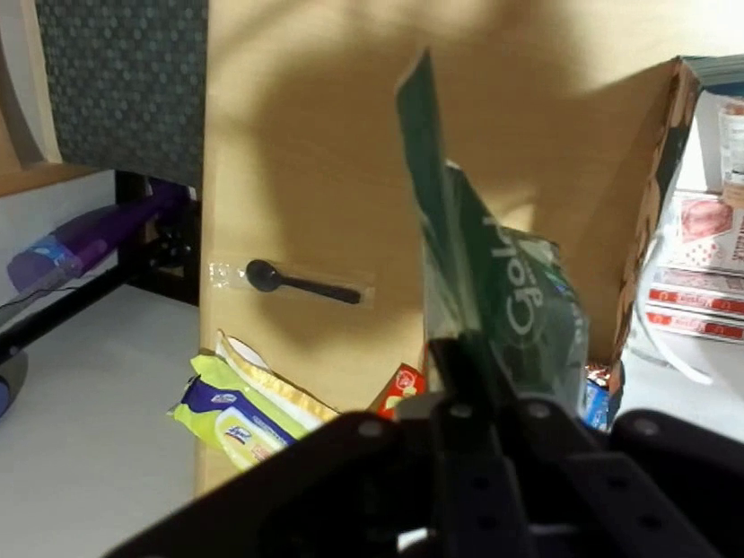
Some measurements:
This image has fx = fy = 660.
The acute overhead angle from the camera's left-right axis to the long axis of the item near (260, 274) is 12°.
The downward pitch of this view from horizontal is 63°.
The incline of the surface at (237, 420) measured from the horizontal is 1°.
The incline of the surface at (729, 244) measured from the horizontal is 5°.
